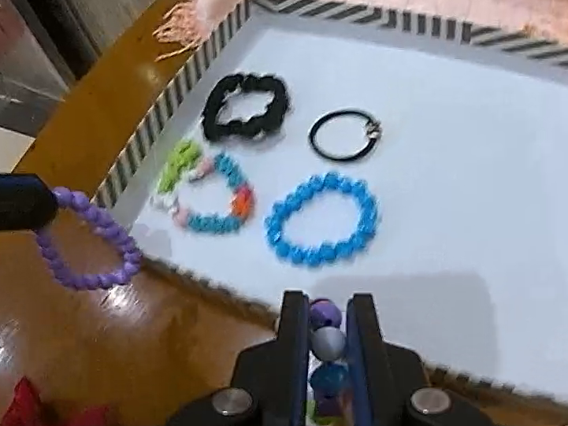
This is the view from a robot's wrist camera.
**If this photo were printed as a transparency, would the striped tray at (x=522, y=168) appear on the left or right when viewed face-down?**
left

**After flipping this image so top swaps with bottom, is the striped tray at (x=522, y=168) on the left or right?**
right

